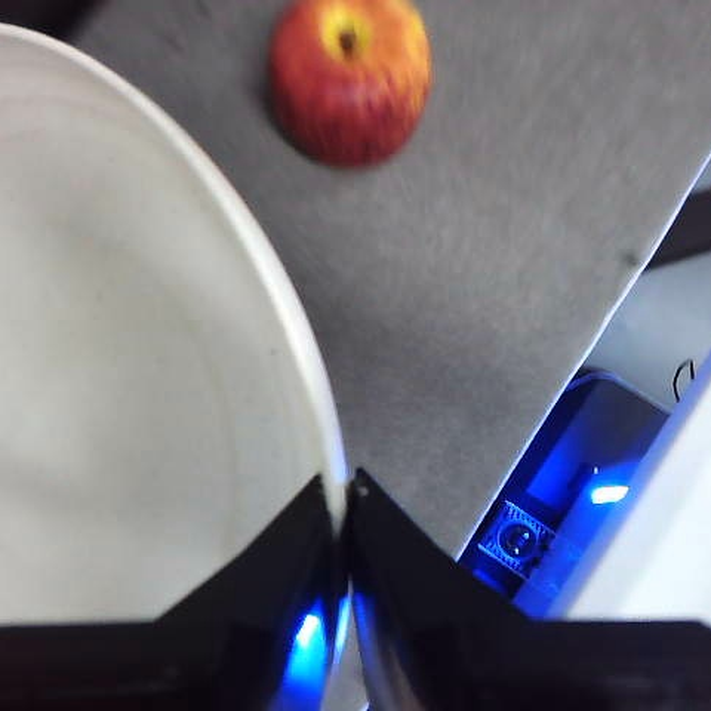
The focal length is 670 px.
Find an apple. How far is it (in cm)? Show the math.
Location: (351, 65)
Edges: (271, 82), (430, 82)
Size in the image = 430 − 271 = 159 px
Real size ≈ 7.4 cm
Depth = focal length × real size ÷ size in the image = 670 × 7.4 ÷ 159 = 31.2 cm
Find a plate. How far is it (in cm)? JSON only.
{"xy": [98, 403], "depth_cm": 17.8}
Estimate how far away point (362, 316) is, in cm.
33.0
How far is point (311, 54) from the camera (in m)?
0.300
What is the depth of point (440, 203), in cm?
33.9
